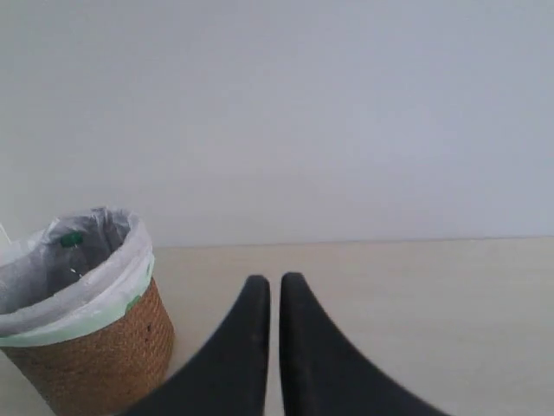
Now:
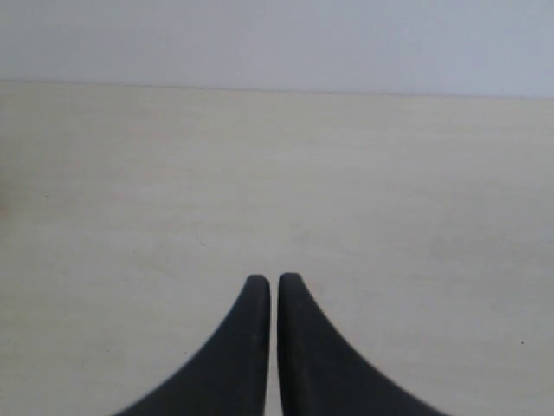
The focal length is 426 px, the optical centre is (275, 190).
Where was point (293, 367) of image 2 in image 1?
on the gripper
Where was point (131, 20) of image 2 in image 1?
[252, 215]
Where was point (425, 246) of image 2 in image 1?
[466, 392]
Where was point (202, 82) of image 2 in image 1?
[302, 247]
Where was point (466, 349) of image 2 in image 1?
out of view
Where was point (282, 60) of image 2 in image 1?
[358, 228]
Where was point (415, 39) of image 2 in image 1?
[457, 207]
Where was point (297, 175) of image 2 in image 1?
[374, 331]
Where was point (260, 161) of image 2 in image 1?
[348, 319]
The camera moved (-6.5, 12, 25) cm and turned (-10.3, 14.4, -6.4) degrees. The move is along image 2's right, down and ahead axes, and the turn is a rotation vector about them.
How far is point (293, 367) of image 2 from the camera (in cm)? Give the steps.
Same point in image 1: it moves with the camera, so can't triangulate
Depth by eye ≈ 7.4 cm
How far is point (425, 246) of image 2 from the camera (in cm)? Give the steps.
Same point in image 1: (466, 392)
Lens distortion: small
With the camera's turn undone = (466, 392) rotated by (10.3, -14.4, 6.4) degrees = (324, 306)
Parallax in x = 324 - 425 = -101 px
Pixels from centre = 324 - 275 = 49 px
Depth = (focal length · move right - pixels from centre · move ahead) / parallax = (426 · (-6.5) - 49 · 25) / (-101) = (-2769 - 1225) / (-101) = -3994 / (-101) = 39.5 cm
